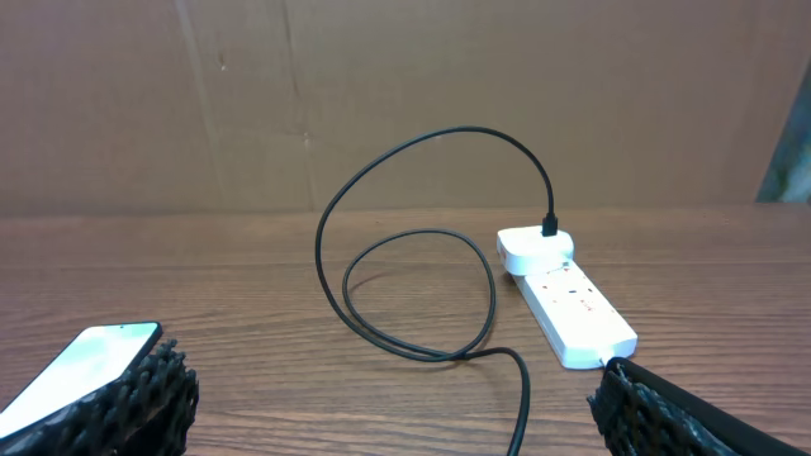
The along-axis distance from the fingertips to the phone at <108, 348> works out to 0.213 meters.
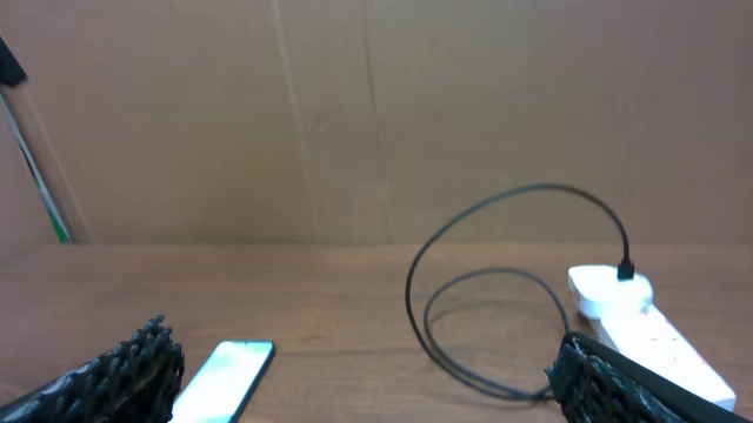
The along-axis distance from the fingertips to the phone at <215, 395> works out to 0.200 meters.
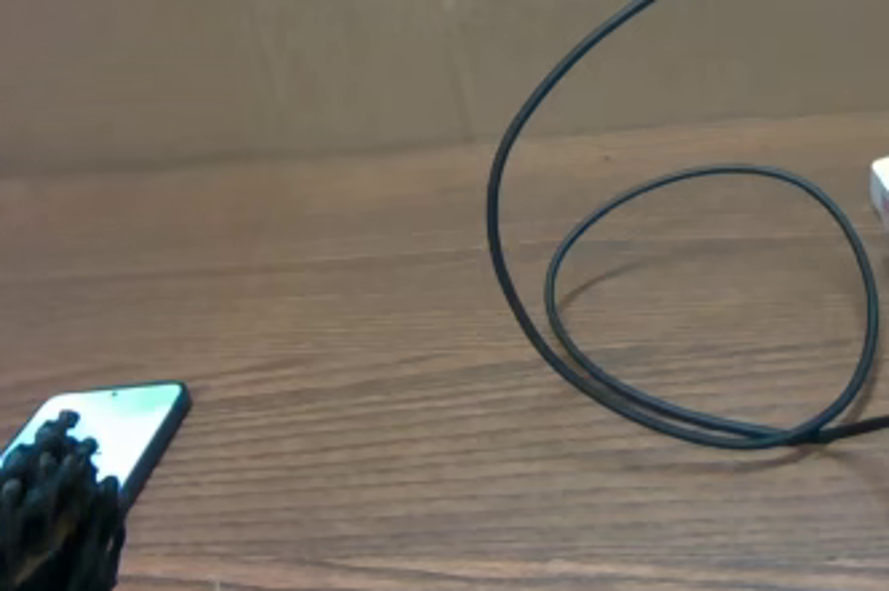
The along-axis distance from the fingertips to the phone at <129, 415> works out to 0.243 meters.
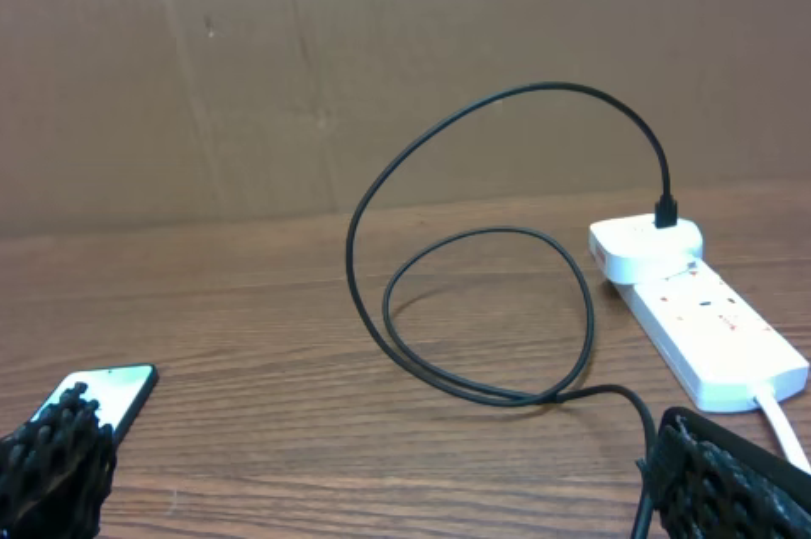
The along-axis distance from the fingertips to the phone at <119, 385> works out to 0.243 meters.
